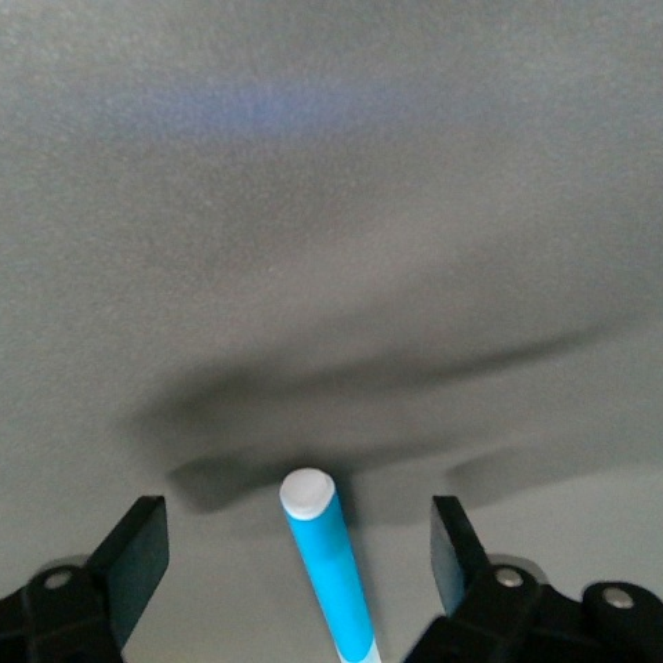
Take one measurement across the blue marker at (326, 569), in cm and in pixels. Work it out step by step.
Real size ≈ 1.4 cm
Edges: (309, 575), (354, 561)
Size in pixels = sqrt((354 - 309)^2 + (575 - 561)^2) = 47 px
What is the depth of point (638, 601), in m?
0.10
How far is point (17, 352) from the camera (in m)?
0.12
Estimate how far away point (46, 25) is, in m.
0.08
